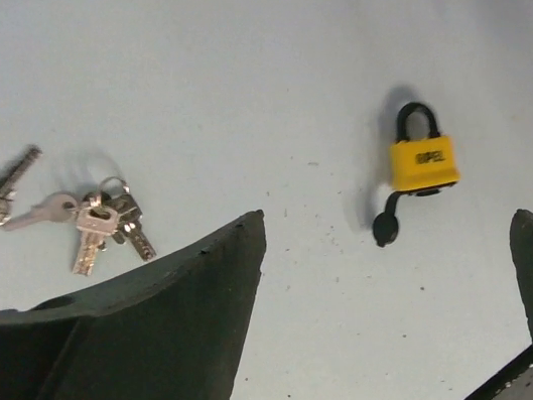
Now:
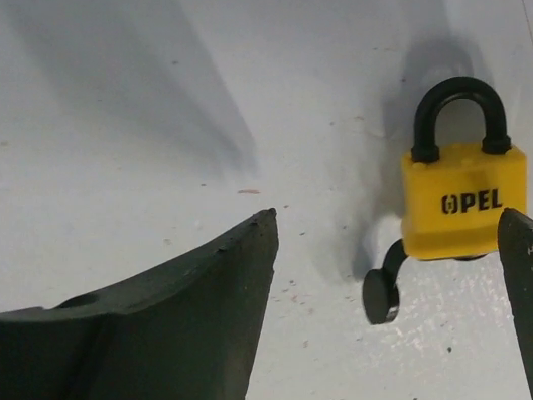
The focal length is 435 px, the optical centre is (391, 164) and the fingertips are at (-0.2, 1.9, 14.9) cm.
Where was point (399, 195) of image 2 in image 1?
[388, 168]
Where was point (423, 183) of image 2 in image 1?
[405, 149]
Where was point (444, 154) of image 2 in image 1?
[412, 138]
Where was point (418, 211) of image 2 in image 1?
[404, 164]
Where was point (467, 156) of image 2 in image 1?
[423, 138]
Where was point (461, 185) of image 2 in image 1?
[423, 149]
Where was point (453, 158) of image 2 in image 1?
[417, 139]
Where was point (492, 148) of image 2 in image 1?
[433, 135]
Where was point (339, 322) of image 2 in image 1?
[359, 258]
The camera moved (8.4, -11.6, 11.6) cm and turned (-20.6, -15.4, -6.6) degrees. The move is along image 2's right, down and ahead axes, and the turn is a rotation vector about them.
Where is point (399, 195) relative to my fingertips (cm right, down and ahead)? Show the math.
Same point in image 1: (388, 168)
Lens distortion: small
Corrected for the turn = (388, 168) rotated by (20.6, 15.4, 6.6) degrees = (522, 8)
Disparity in y = 8 - 195 = -187 px
Pixels from centre = 8 - 164 = -156 px
Depth = (focal length * move down - pixels from centre * move ahead) / disparity = (435 * (-11.6) - (-156) * 11.6) / (-187) = (-5046 - (-1809.6)) / (-187) = -3236.4 / (-187) = 17.3 cm
Right of the camera = (x - centre x) * depth / focal length = (399 - 391) * 17.3 / 435 = 0.3 cm
Down from the camera = (y - centre y) * depth / focal length = (195 - 164) * 17.3 / 435 = 1.2 cm
Offset = (right, down, depth) - fingertips = (0.3, 1.2, 17.3) - (-0.2, 1.9, 14.9) = (0.5, -0.7, 2.4) cm
Would the fingertips close on that exact spot? no
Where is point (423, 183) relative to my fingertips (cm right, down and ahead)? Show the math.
Same point in image 1: (405, 149)
Lens distortion: small
Corrected for the turn = (405, 149) rotated by (20.6, 15.4, 6.6) degrees = (545, -13)
Disparity in y = -13 - 183 = -196 px
Pixels from centre = -13 - 164 = -177 px
Depth = (focal length * move down - pixels from centre * move ahead) / disparity = (435 * (-11.6) - (-177) * 11.6) / (-196) = (-5046 - (-2053.2)) / (-196) = -2992.8 / (-196) = 15.3 cm
Right of the camera = (x - centre x) * depth / focal length = (423 - 391) * 15.3 / 435 = 1.1 cm
Down from the camera = (y - centre y) * depth / focal length = (183 - 164) * 15.3 / 435 = 0.7 cm
Offset = (right, down, depth) - fingertips = (1.1, 0.7, 15.3) - (-0.2, 1.9, 14.9) = (1.3, -1.2, 0.4) cm
Would the fingertips close on that exact spot? maybe
